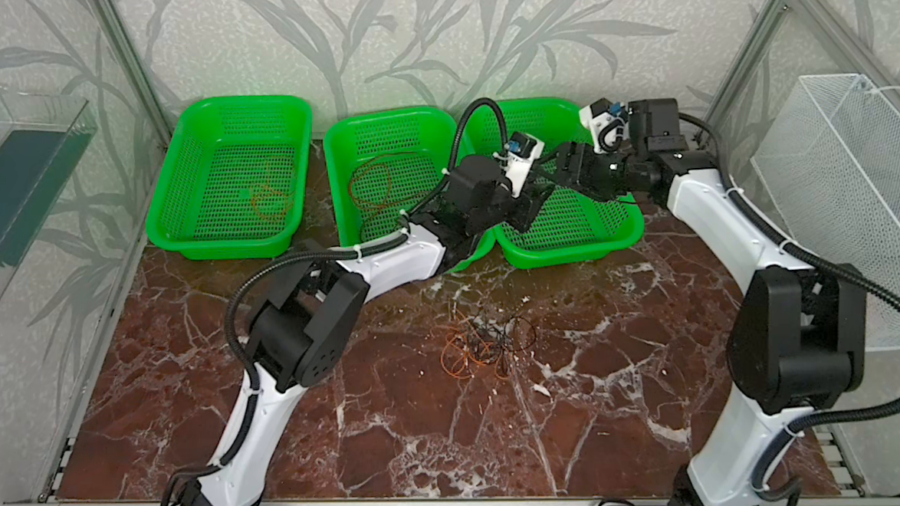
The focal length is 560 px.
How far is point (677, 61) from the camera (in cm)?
114.7
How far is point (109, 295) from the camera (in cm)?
105.0
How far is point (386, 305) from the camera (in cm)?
98.2
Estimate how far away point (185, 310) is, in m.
0.978
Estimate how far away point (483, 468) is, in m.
0.815
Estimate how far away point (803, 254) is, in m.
0.530
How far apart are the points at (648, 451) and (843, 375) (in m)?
0.395
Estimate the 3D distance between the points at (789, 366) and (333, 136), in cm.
83.9
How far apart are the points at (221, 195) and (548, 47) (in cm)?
71.5
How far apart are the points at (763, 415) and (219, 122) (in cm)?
105.2
